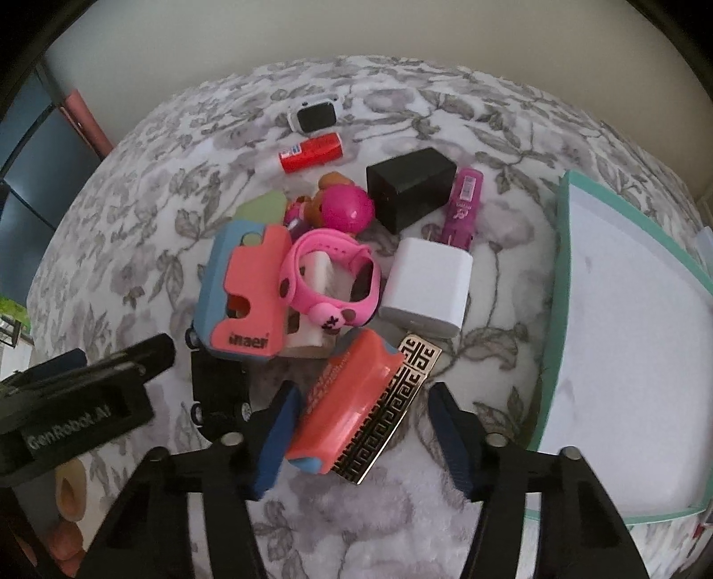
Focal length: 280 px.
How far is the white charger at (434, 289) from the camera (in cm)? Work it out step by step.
Actual size ≈ 4.1 cm
Edges: (388, 277), (467, 299)
Size in the image = √((467 - 388)² + (299 - 277)²) = 82 px
Depth = focal length × actual size / size in the image = 280 × 4.1 / 82 = 14.0 cm
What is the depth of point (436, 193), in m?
0.159
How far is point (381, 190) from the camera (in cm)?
14.9
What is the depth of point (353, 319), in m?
0.120
